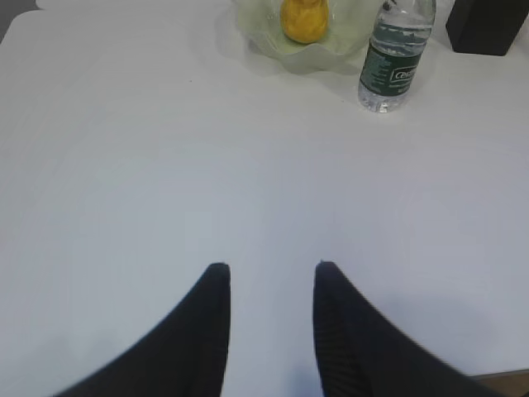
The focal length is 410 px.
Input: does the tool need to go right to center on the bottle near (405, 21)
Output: yep
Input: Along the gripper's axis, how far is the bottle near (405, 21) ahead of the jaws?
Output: 34.2 centimetres along the approach axis.
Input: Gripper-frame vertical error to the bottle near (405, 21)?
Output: The gripper should go 7.9 centimetres up.
